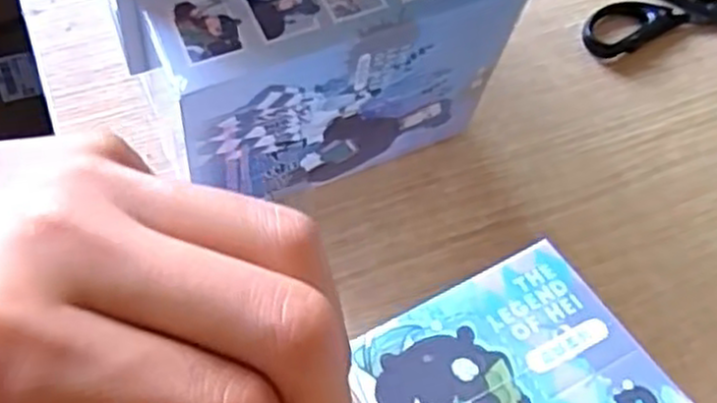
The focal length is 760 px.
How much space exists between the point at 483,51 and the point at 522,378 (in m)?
0.179

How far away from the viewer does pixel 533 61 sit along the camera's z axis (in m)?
0.429

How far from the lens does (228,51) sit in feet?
0.885

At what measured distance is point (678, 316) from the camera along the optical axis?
0.379 meters

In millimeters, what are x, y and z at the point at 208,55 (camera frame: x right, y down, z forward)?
(-55, -53, 268)

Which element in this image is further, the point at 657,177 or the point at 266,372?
the point at 657,177

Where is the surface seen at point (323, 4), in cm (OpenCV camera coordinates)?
(-1.4, -7.6, 28.4)

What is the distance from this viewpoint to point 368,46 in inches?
11.25

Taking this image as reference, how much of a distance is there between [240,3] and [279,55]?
2.8 cm

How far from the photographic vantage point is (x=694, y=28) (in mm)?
451

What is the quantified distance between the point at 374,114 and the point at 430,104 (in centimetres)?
3.3

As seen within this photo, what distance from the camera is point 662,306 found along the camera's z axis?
0.381 m

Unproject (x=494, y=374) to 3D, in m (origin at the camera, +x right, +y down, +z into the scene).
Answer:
(0.032, 0.041, 0.192)

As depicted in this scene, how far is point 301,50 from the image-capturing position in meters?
0.275

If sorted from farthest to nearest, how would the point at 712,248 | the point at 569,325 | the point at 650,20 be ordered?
1. the point at 650,20
2. the point at 712,248
3. the point at 569,325

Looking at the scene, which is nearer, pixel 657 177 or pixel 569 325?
pixel 569 325

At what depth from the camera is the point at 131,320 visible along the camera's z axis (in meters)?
0.137

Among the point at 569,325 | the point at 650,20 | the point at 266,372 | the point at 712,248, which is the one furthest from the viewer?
the point at 650,20

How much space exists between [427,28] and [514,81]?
0.142 m

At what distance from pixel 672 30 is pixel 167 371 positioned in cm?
40.2

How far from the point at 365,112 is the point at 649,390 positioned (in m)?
0.172

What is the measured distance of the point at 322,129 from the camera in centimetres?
32.2

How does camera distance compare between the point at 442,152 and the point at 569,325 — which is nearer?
the point at 569,325
